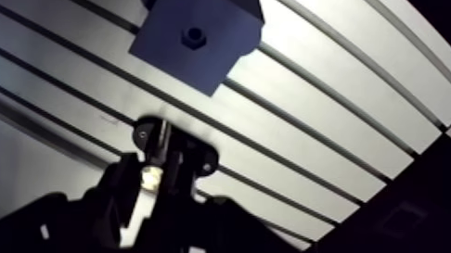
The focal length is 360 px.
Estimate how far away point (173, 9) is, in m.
0.239
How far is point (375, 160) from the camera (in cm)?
39.8
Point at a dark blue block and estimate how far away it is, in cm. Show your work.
Position in the image: (203, 23)
Endpoints: (154, 2), (245, 54)
Apparent size = √((245 - 154)² + (54 - 2)²) = 105 px
Physical size ≈ 7.6 cm
Depth = focal length × physical size / apparent size = 360 × 7.6 / 105 = 26.1 cm
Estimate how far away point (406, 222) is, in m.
1.903
